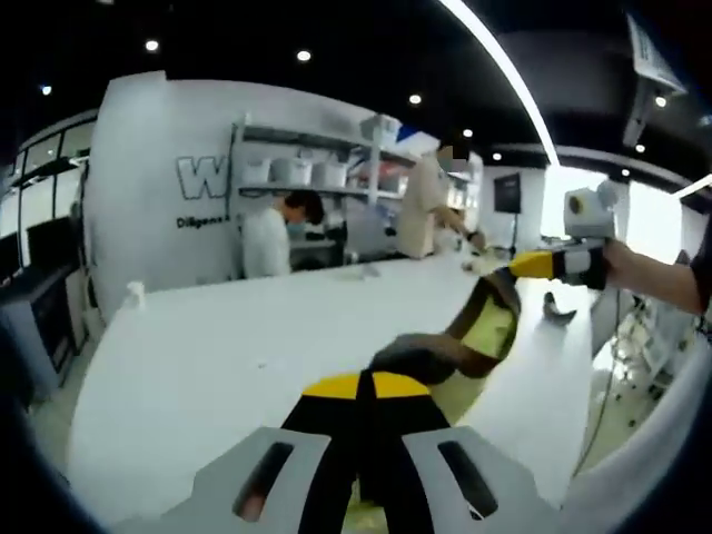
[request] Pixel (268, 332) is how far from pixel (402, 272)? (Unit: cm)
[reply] 65.7 cm
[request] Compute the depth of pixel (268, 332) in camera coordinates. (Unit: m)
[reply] 0.500 m
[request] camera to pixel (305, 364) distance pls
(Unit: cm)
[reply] 41.8 cm
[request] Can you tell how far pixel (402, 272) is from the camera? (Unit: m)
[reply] 1.014 m
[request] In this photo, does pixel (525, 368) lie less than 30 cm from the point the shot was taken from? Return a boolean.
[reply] false
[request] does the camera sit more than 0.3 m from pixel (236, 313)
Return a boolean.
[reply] true
